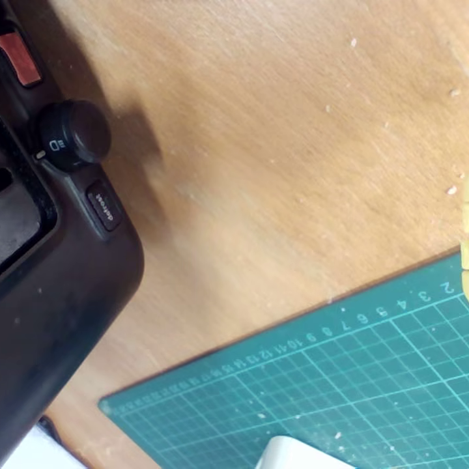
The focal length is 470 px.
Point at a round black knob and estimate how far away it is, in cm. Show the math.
Pixel: (74, 129)
Endpoints: (41, 143), (107, 125)
Size in pixels = √((107 − 41)² + (143 − 125)²) = 68 px
Real size ≈ 3.9 cm
Depth = focal length × real size ÷ size in pixels = 470 × 3.9 ÷ 68 = 27.0 cm
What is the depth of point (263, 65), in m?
0.273
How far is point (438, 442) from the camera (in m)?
0.366
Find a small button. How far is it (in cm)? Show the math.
Pixel: (100, 194)
Endpoints: (92, 184), (118, 224)
Size in pixels = √((118 − 92)² + (224 − 184)²) = 48 px
Real size ≈ 3.1 cm
Depth = focal length × real size ÷ size in pixels = 470 × 3.1 ÷ 48 = 30.4 cm
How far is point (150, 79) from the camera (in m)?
0.306
